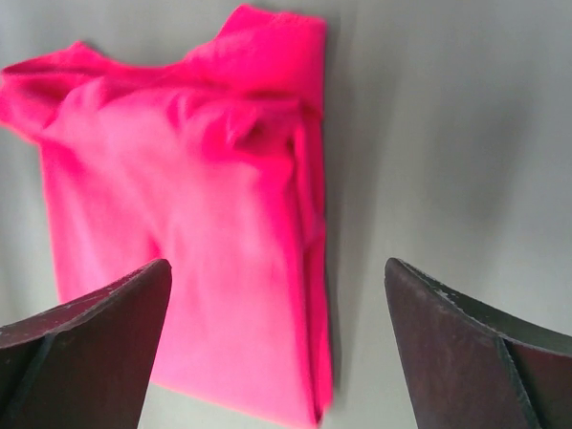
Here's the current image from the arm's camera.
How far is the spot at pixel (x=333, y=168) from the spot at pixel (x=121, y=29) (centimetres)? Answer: 17 centimeters
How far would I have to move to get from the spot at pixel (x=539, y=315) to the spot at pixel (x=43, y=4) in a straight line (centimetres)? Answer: 37 centimeters
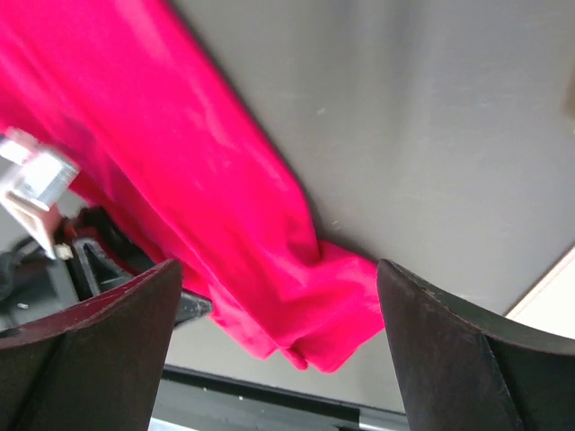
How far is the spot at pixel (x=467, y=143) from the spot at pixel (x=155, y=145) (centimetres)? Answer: 21 centimeters
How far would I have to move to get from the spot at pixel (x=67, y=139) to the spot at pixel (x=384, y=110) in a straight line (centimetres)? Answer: 24 centimeters
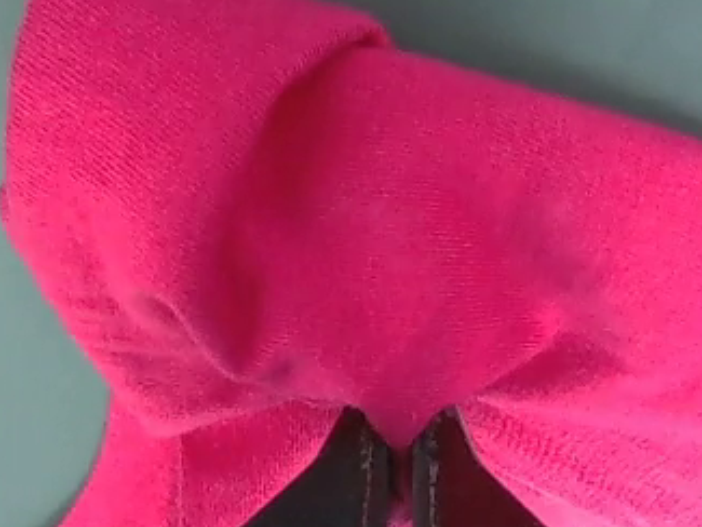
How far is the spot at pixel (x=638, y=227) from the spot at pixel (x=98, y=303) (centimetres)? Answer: 8 centimeters
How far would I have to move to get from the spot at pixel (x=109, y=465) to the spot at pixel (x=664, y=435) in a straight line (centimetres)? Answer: 10 centimeters
